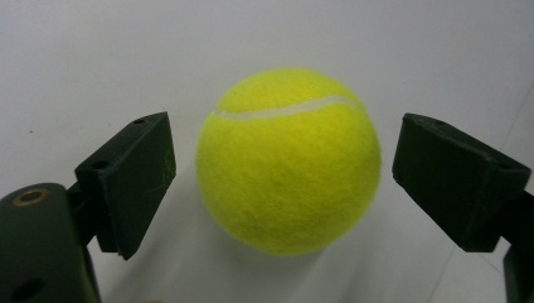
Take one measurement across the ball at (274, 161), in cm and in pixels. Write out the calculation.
Real size ≈ 5.8 cm
Opposite edges: (197, 161), (379, 161)
Apparent size = 379 - 197 = 182 px
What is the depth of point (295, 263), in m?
0.123
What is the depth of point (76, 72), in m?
0.132
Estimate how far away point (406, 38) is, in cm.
18.6
